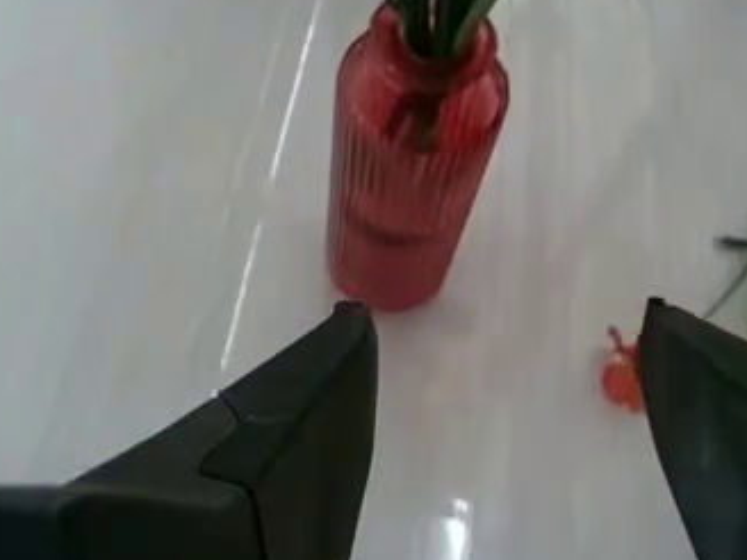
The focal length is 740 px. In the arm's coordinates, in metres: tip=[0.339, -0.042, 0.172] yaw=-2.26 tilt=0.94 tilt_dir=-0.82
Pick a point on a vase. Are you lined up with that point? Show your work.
Vase: pixel (417, 108)
Spot straight below the gripper: (389, 536)
Error right in the image ≈ -0.008 m (measured in the arm's xy plane; from this camera angle, the point appears right of the landing spot)
Error up in the image ≈ 0.092 m
Image right, in the arm's axes = (cos(yaw), sin(yaw)) = (cos(-2.26), sin(-2.26)) = (-0.636, -0.772)
Image up, in the arm's axes = (-sin(yaw), cos(yaw)) = (0.772, -0.636)
Move = error right * image right + error up * image up = -0.008 * (-0.636, -0.772) + 0.092 * (0.772, -0.636) = (0.076, -0.052) m
Target = tip + move = (0.339, -0.042) + (0.076, -0.052) = (0.415, -0.094) m
Distance to move = sqrt(0.076^2 + (-0.052)^2) = 0.092 m
Lined up (within 0.02 m)? 0.092 >= 0.02, so no
